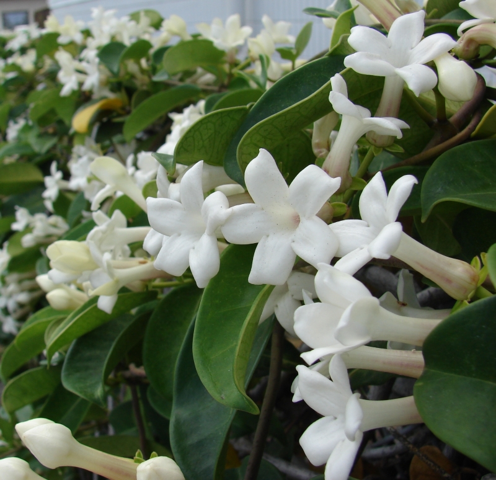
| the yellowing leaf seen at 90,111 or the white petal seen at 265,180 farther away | yellowing leaf |
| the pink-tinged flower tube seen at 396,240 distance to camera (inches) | 8.2 |
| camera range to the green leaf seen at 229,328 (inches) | 10.2 |
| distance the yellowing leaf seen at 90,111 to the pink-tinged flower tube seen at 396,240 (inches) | 17.3 |
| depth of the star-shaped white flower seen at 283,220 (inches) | 9.5 |
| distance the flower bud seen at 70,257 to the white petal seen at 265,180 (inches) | 5.0 |
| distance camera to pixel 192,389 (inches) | 11.4 |
